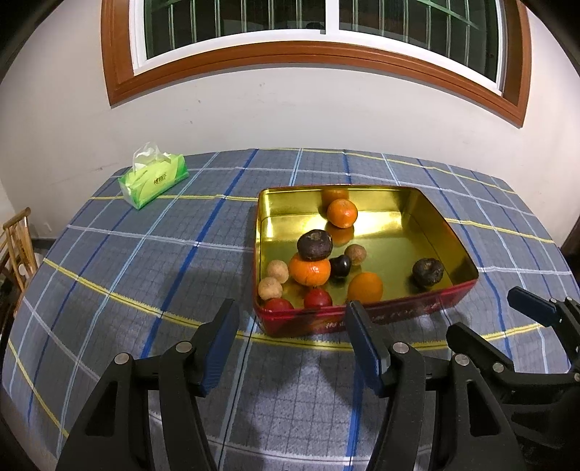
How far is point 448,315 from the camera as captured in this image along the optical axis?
0.652ft

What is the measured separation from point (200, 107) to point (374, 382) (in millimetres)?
733

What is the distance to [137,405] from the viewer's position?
0.047 meters

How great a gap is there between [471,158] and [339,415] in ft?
2.851

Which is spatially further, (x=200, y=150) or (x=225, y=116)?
(x=200, y=150)

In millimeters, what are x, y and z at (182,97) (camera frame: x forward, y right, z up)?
(513, -336, 454)

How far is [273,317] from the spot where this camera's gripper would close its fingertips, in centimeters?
4.6

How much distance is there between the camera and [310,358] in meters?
0.182

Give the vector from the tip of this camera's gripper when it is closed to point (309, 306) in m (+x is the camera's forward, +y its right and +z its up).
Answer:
(0.066, 0.016, -0.021)

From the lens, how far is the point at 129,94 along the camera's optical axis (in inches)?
18.20

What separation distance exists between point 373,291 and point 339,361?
7.3 centimetres

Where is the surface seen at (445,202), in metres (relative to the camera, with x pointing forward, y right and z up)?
(0.358, 0.301, 0.083)

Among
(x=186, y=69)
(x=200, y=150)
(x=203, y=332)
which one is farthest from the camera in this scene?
(x=200, y=150)

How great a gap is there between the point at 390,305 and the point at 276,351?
10.9cm

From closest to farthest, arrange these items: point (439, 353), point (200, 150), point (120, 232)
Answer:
point (439, 353)
point (120, 232)
point (200, 150)

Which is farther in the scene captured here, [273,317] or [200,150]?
[200,150]

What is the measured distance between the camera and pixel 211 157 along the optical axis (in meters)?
0.493

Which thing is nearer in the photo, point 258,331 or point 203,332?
point 203,332

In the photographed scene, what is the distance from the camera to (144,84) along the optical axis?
0.451 m

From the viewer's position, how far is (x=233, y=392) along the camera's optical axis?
0.519 ft

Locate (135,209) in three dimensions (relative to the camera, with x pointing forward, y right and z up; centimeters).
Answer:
(35.5, -30.5, 7.0)

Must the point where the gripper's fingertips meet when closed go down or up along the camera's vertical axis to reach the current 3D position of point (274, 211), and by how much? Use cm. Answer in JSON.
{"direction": "up", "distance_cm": 8.2}

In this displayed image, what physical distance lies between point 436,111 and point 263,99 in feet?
1.738

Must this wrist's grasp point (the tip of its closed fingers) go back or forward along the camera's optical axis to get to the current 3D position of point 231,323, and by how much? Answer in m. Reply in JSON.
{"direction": "back", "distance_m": 0.029}

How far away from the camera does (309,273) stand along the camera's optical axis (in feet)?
0.707

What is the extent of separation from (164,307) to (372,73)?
695 millimetres

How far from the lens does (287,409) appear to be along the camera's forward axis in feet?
0.489
